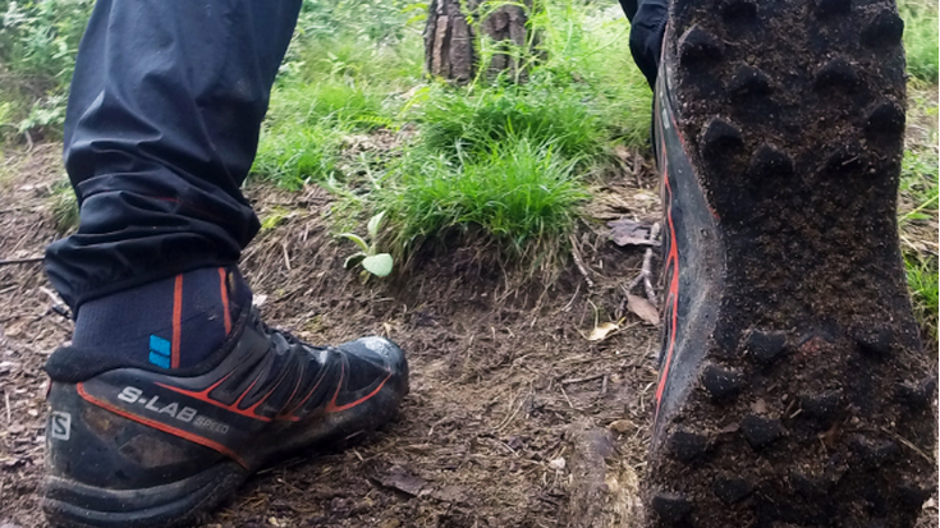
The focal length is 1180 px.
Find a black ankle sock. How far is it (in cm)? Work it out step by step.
Pixel: (165, 318)
Endpoints: (72, 339), (251, 297)
Size in the image = sqrt((251 - 72)^2 + (339 - 297)^2) = 184 px
Actual size: about 11.7 cm
Distance from the camera = focal length * actual size / size in the image = 1180 * 11.7 / 184 = 75.0 cm
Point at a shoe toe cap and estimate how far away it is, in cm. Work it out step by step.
Pixel: (379, 352)
Endpoints: (344, 343), (407, 363)
Size in the image = sqrt((407 - 344)^2 + (363 - 343)^2) = 66 px
Actual size: about 5.1 cm
Distance from the camera = focal length * actual size / size in the image = 1180 * 5.1 / 66 = 91.2 cm
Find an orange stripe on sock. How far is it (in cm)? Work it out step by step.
Pixel: (177, 320)
Endpoints: (174, 367), (180, 274)
Size in the image = sqrt((180 - 174)^2 + (367 - 274)^2) = 93 px
Actual size: about 6.0 cm
Distance from the camera = focal length * actual size / size in the image = 1180 * 6.0 / 93 = 76.1 cm
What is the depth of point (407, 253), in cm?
112.5
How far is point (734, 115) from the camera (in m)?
0.65
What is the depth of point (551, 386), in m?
0.96
